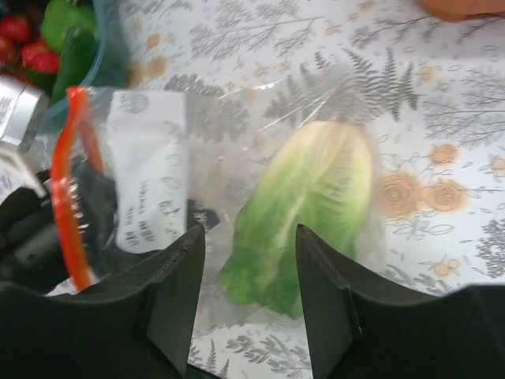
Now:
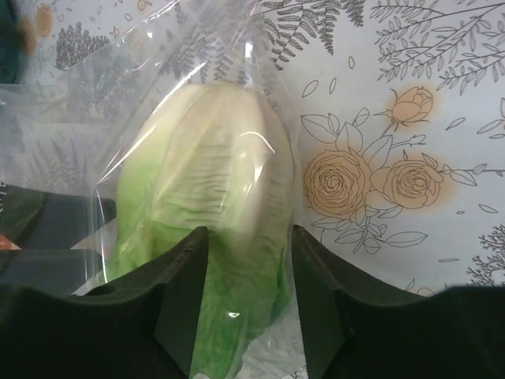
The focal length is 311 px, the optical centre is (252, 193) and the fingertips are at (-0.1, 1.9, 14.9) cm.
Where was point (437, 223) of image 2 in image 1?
[458, 219]
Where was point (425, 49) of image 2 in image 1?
[450, 126]
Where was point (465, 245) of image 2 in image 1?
[474, 231]
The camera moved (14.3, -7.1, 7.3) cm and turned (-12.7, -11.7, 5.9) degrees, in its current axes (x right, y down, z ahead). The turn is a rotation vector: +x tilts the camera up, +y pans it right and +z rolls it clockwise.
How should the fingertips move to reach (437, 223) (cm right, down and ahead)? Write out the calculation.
Match in image 1: (458, 219)
Lens distortion: small
Without the rotation = (458, 219) rotated by (12.7, 11.7, -5.9) degrees = (568, 118)
Parallax in x = 568 - 437 = 131 px
Pixels from centre = 568 - 252 = 316 px
Depth = (focal length * move right - pixels from centre * move ahead) / parallax = (311 * 14.3 - 316 * 7.3) / 131 = (4447.3 - 2306.8) / 131 = 2140.5 / 131 = 16.3 cm
Right of the camera = (x - centre x) * depth / focal length = (437 - 252) * 16.3 / 311 = 9.7 cm
Down from the camera = (y - centre y) * depth / focal length = (223 - 193) * 16.3 / 311 = 1.6 cm
Offset = (right, down, depth) - fingertips = (9.7, 1.6, 16.3) - (-0.1, 1.9, 14.9) = (9.8, -0.3, 1.4) cm
Is that point where the fingertips would close? no
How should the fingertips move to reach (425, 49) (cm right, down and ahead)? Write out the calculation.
Match in image 1: (450, 126)
Lens distortion: small
Without the rotation = (450, 126) rotated by (12.7, 11.7, -5.9) degrees = (566, -3)
Parallax in x = 566 - 425 = 141 px
Pixels from centre = 566 - 252 = 314 px
Depth = (focal length * move right - pixels from centre * move ahead) / parallax = (311 * 14.3 - 314 * 7.3) / 141 = (4447.3 - 2292.2) / 141 = 2155.1 / 141 = 15.3 cm
Right of the camera = (x - centre x) * depth / focal length = (425 - 252) * 15.3 / 311 = 8.5 cm
Down from the camera = (y - centre y) * depth / focal length = (49 - 193) * 15.3 / 311 = -7.1 cm
Offset = (right, down, depth) - fingertips = (8.5, -7.1, 15.3) - (-0.1, 1.9, 14.9) = (8.6, -9.0, 0.4) cm
Is that point where the fingertips would close? no
